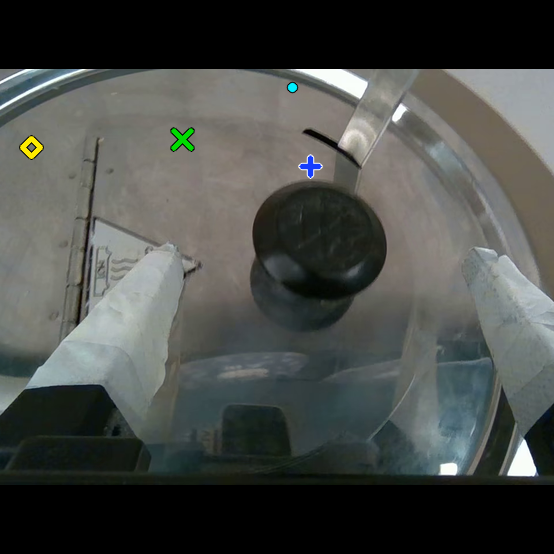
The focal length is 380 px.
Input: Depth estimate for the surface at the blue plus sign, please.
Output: 168 millimeters
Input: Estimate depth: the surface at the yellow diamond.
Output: 155 millimeters
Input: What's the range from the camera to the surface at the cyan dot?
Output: 180 millimeters
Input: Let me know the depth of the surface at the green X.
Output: 167 millimeters
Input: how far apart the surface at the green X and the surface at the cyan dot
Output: 59 millimeters
